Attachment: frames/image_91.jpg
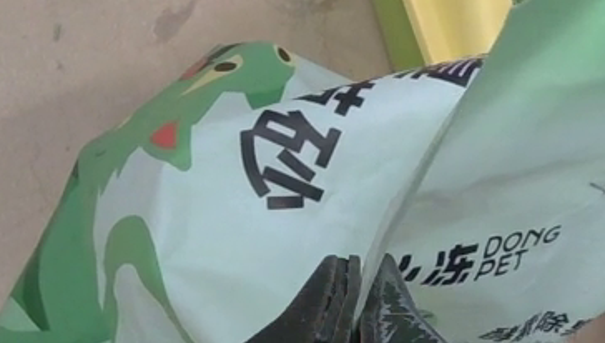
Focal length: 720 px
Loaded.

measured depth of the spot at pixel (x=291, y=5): 44cm
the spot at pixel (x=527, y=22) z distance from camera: 14cm
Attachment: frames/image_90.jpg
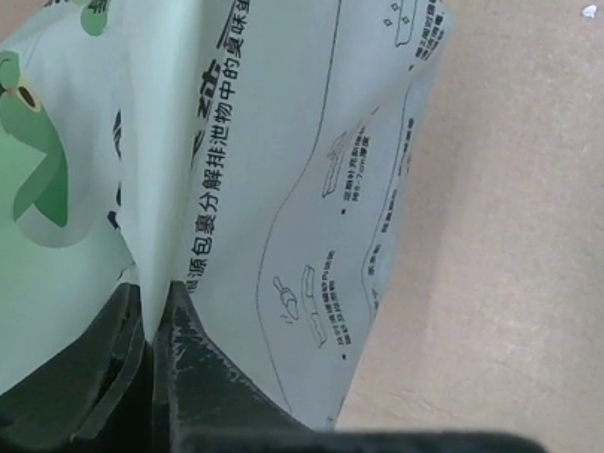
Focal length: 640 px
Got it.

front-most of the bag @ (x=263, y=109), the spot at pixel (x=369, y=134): the bag @ (x=263, y=109)
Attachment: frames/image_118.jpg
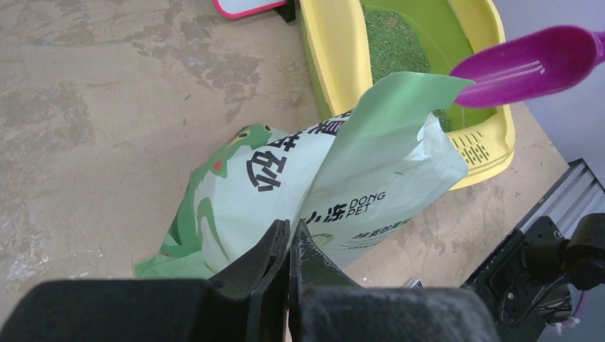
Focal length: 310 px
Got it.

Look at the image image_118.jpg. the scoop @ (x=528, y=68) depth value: 28cm
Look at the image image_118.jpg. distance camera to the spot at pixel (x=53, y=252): 30cm
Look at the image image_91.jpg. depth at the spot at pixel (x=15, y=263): 34cm
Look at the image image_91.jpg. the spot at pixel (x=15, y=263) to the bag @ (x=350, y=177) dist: 20cm
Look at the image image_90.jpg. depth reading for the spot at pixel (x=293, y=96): 15cm
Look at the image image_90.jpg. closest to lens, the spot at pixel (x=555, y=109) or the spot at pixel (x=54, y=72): the spot at pixel (x=54, y=72)
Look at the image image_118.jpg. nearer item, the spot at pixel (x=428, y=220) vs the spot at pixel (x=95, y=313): the spot at pixel (x=95, y=313)
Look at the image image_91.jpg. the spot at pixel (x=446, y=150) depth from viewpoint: 15cm
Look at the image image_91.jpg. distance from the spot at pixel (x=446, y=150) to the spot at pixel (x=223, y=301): 8cm
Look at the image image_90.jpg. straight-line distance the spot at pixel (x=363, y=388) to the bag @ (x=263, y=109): 20cm
